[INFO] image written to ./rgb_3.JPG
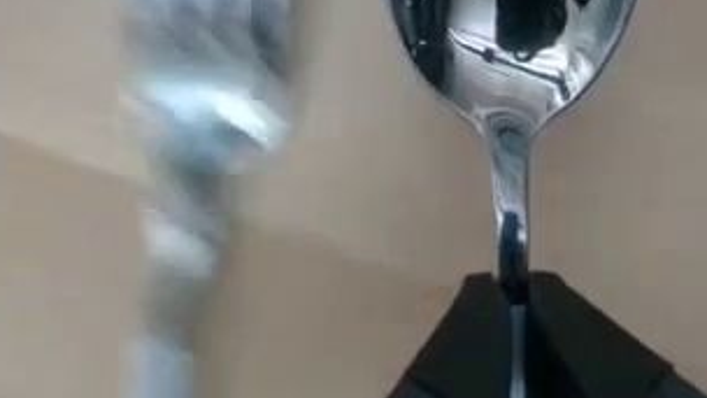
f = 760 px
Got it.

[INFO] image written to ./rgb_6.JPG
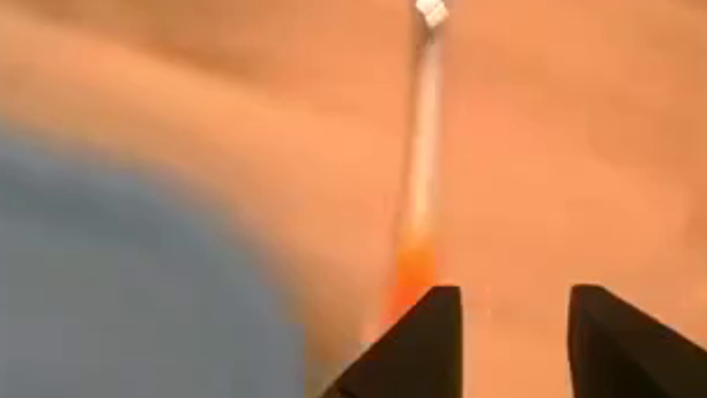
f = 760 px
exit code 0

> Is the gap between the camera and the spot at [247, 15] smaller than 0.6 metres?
yes
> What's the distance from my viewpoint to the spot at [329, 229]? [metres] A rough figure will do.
0.24 metres
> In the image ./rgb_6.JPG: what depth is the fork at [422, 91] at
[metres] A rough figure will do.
0.26 metres
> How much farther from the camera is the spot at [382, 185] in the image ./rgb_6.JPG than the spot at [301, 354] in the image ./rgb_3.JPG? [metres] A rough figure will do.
0.12 metres
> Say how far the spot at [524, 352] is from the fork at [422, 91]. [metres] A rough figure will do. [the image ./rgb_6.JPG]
0.10 metres
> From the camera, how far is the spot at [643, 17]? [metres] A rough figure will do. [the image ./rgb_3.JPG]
0.12 metres
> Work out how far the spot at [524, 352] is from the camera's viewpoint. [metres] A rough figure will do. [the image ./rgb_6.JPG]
0.25 metres
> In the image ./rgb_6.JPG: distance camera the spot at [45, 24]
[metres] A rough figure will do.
0.24 metres
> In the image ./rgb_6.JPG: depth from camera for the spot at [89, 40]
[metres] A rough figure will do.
0.24 metres
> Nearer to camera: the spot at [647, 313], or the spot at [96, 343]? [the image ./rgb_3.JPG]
the spot at [647, 313]
